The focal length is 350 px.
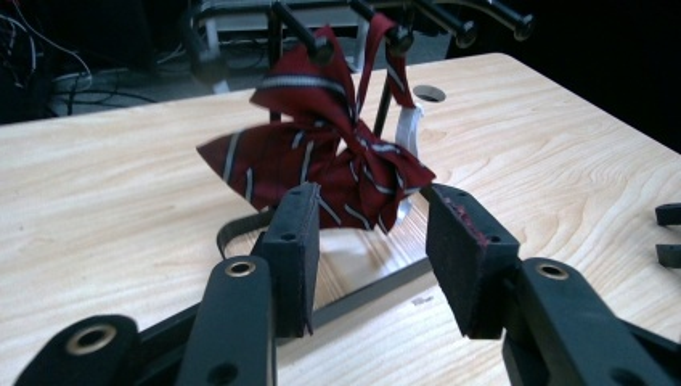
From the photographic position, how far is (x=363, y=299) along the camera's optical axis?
0.261m

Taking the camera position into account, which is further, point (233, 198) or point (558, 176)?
point (558, 176)

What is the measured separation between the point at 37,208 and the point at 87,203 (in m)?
0.037

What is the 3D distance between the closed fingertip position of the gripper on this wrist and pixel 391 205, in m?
0.134

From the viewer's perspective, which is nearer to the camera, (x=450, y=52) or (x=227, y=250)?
(x=227, y=250)

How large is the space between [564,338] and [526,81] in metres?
0.640

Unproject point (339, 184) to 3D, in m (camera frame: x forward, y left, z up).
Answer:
(0.240, 0.001, 0.006)

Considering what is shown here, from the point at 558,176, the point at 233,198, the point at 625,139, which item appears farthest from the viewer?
the point at 625,139

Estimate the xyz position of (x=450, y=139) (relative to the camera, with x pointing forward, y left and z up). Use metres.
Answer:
(0.439, -0.138, 0.068)

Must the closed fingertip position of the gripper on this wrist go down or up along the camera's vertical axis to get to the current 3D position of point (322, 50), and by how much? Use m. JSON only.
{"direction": "up", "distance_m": 0.067}

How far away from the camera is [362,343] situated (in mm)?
250

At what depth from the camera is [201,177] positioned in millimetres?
344

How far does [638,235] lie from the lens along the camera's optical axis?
357 millimetres

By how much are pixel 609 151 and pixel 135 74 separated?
1850 millimetres

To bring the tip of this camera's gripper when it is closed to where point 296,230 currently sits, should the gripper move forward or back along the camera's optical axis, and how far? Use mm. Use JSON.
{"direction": "back", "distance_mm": 37}

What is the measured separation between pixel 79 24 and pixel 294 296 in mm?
1836

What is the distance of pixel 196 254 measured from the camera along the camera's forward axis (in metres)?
0.284

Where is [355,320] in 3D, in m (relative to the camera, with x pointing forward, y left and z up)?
(0.261, -0.011, -0.095)

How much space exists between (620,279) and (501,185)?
0.136 meters

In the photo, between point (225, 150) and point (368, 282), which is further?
point (368, 282)

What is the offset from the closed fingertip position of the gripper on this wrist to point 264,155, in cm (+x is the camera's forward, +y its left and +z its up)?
(11.3, 5.9, 3.2)

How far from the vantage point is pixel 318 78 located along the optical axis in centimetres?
18.8

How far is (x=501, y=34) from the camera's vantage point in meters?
1.300

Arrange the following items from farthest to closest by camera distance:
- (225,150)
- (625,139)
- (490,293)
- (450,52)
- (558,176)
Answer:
(450,52), (625,139), (558,176), (225,150), (490,293)

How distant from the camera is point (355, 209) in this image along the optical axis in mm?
261

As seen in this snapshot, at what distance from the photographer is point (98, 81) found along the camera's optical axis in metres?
1.570

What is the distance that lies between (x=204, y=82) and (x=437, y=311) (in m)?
0.234
